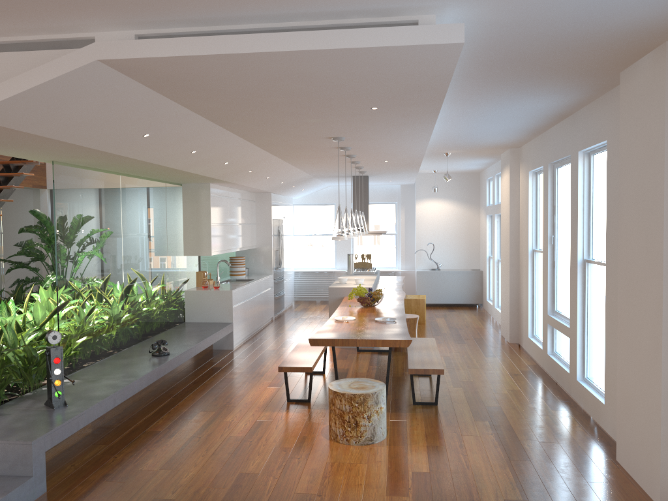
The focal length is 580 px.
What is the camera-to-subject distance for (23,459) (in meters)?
3.59

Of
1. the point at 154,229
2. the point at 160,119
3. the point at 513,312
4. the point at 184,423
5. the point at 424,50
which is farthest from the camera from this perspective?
the point at 513,312

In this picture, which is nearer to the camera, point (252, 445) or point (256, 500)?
point (256, 500)

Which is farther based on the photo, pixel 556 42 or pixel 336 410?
pixel 336 410

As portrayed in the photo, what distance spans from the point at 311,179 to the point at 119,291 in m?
4.97

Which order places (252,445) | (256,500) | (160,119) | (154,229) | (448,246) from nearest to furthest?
(256,500), (160,119), (252,445), (154,229), (448,246)

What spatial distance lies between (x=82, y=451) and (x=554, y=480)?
134 inches

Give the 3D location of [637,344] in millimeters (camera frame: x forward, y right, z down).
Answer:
(3711, 1948, 601)

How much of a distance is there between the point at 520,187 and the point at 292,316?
15.9 feet

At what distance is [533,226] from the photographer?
24.2ft

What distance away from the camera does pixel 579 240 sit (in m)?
5.36

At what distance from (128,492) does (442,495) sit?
1986mm

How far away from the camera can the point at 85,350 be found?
545 cm

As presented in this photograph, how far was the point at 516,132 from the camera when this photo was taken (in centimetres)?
653

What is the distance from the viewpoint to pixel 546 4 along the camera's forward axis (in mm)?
2711

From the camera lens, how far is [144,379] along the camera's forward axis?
5.14 meters

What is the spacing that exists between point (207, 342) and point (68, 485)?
3.07 m

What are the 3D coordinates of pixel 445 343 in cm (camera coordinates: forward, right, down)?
(813, 157, 131)

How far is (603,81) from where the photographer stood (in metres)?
4.20

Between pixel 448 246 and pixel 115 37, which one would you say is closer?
pixel 115 37

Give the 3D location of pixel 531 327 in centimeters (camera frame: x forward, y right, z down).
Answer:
(745, 254, 100)

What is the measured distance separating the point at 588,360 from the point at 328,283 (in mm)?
7835

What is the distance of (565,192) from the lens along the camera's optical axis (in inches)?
237
